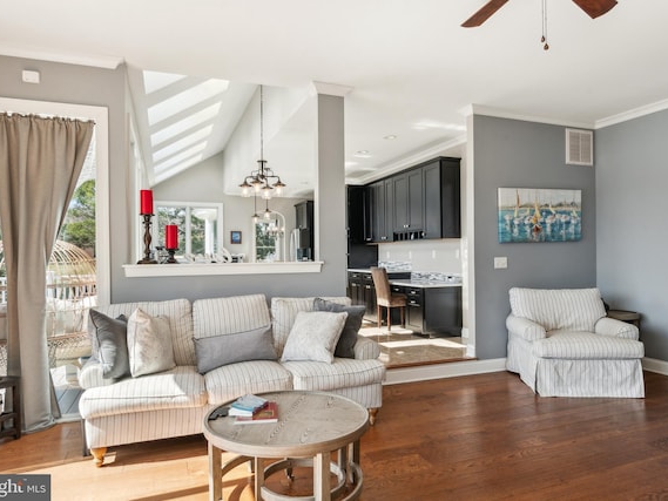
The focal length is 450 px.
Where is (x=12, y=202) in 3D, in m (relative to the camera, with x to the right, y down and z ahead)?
(-2.23, -0.33, 3.21)

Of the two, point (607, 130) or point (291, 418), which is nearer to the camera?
point (291, 418)

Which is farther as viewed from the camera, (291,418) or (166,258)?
(166,258)

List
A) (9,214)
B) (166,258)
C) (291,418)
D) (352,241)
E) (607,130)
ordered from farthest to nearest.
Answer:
(352,241) → (607,130) → (166,258) → (9,214) → (291,418)

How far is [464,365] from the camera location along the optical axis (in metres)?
4.50

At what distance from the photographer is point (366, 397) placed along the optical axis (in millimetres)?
3216

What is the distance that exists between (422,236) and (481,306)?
204cm

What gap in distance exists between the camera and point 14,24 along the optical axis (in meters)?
2.96

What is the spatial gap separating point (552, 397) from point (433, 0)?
10.4 ft

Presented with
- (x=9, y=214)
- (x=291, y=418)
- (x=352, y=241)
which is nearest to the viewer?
(x=291, y=418)

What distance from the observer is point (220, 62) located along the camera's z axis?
3570mm

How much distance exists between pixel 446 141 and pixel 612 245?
2.36 m

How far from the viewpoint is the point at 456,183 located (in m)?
6.11

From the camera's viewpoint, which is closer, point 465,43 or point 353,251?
point 465,43

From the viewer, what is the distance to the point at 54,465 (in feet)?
8.76

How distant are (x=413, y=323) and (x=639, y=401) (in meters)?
3.04

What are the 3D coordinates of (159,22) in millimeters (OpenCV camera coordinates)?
(-1123, -1465, 2953)

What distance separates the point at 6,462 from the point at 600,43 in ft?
15.5

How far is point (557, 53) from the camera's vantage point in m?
3.36

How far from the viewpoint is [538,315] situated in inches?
171

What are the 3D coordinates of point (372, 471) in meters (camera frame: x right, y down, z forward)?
(0.22, 1.24, 2.54)

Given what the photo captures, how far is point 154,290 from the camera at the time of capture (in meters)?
3.60

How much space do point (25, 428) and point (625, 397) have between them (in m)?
4.56
